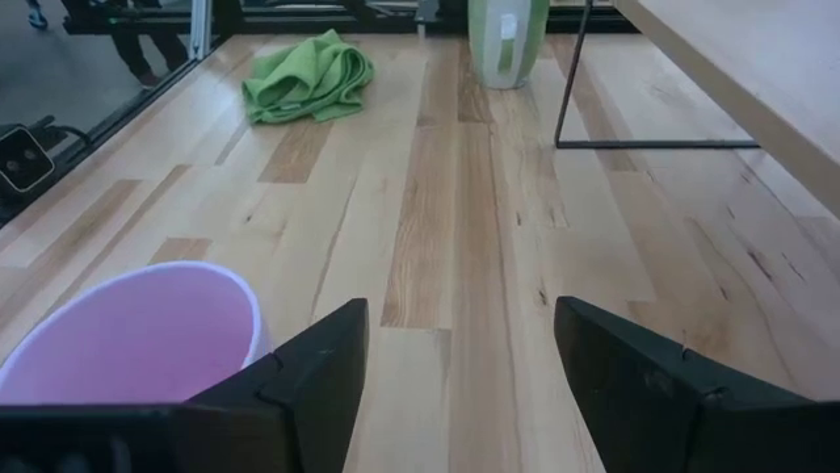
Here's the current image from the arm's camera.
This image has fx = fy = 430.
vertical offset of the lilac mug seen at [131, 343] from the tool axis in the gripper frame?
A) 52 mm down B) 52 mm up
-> A
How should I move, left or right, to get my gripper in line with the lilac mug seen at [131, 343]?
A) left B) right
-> A
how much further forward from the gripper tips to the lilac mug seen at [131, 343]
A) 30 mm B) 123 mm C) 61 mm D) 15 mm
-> C
